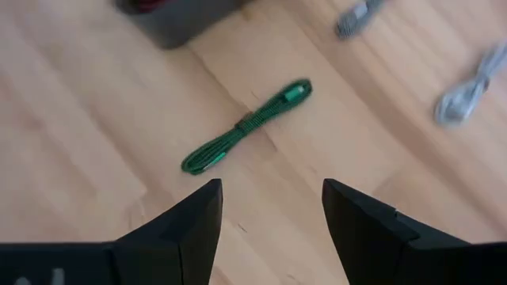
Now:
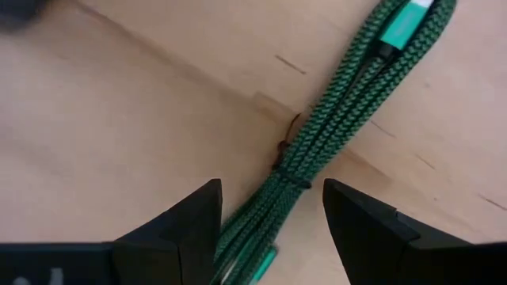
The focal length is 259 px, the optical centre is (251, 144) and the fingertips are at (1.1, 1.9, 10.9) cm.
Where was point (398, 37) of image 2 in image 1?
[289, 97]
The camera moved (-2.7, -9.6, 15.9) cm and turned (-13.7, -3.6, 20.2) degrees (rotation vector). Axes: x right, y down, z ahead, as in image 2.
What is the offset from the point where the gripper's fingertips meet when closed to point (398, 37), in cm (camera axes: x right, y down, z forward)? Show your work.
In image 1: (289, 97)
Lens distortion: small
Without the rotation = (289, 97) rotated by (13.7, 3.6, -20.2) degrees = (277, 15)
Disparity in x = 277 - 398 = -121 px
Pixels from centre = 277 - 251 = 26 px
Depth = (focal length * move right - pixels from centre * move ahead) / disparity = (259 * (-2.7) - 26 * 15.9) / (-121) = (-699.3 - 413.4) / (-121) = -1112.7 / (-121) = 9.2 cm
Right of the camera = (x - centre x) * depth / focal length = (398 - 251) * 9.2 / 259 = 5.2 cm
Down from the camera = (y - centre y) * depth / focal length = (37 - 144) * 9.2 / 259 = -3.8 cm
Offset = (right, down, depth) - fingertips = (5.2, -3.8, 9.2) - (1.1, 1.9, 10.9) = (4.1, -5.7, -1.7) cm
Would the fingertips close on that exact spot? no
